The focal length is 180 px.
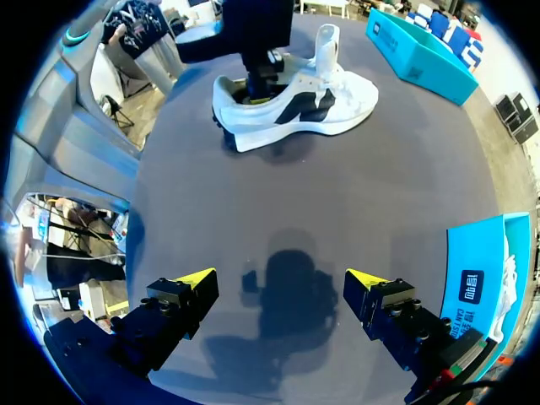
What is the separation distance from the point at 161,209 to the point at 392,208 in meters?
0.40

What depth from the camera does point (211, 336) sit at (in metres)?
0.22

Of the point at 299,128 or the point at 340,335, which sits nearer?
the point at 340,335

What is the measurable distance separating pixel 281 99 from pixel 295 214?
0.524 ft

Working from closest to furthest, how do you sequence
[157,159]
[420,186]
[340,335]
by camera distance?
1. [340,335]
2. [420,186]
3. [157,159]

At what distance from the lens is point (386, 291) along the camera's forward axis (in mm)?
67

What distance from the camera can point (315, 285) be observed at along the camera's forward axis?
0.754ft

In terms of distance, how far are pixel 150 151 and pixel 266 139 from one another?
273mm

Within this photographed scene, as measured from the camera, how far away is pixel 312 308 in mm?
222

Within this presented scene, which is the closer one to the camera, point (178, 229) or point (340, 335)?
point (340, 335)

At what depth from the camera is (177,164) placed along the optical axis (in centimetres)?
28.8

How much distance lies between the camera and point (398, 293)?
6.3 cm

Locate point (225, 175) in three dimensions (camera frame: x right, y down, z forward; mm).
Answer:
(-91, -51, 275)

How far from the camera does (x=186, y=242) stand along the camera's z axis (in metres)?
0.26

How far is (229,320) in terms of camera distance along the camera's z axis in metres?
0.22

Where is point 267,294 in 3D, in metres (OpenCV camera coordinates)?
(-0.021, 0.125, 0.231)

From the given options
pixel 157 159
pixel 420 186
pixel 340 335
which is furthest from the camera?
pixel 157 159

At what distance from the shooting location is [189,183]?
0.28m

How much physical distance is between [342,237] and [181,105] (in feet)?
1.47

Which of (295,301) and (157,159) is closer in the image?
(295,301)

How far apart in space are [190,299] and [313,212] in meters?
0.21

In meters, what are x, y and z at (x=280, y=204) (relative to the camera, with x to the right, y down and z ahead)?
(-0.002, -0.004, 0.258)

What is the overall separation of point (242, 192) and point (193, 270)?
0.15 meters
